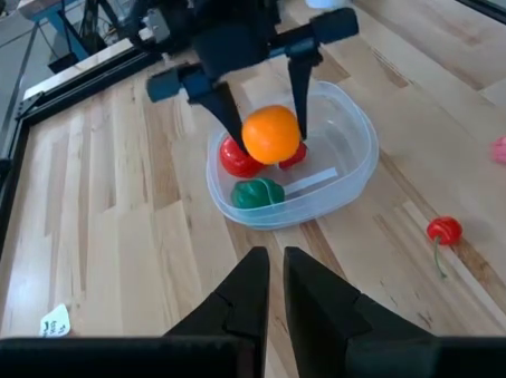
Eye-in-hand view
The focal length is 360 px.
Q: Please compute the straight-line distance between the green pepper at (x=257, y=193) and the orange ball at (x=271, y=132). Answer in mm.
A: 69 millimetres
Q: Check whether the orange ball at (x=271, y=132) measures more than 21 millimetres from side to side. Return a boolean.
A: true
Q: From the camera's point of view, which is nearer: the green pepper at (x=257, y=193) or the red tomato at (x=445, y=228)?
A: the red tomato
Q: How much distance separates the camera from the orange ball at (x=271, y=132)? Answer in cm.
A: 31.2 centimetres
